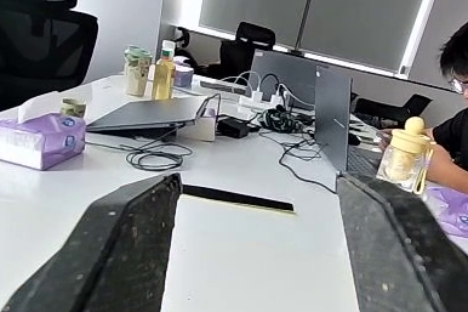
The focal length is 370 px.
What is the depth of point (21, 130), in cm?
54.4
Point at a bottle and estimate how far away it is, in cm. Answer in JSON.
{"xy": [410, 149], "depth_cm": 70.0}
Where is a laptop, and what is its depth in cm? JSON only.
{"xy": [364, 164], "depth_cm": 96.6}
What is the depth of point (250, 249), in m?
0.48
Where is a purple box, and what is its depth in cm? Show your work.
Position in the image: (49, 140)
Opposite edges: (34, 118), (34, 168)
Size in pixels = 168 - 118 = 50 px
Physical size ≈ 7.7 cm
Distance from the camera = focal length · physical size / size in pixels = 370 · 7.7 / 50 = 57.0 cm
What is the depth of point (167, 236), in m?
0.09
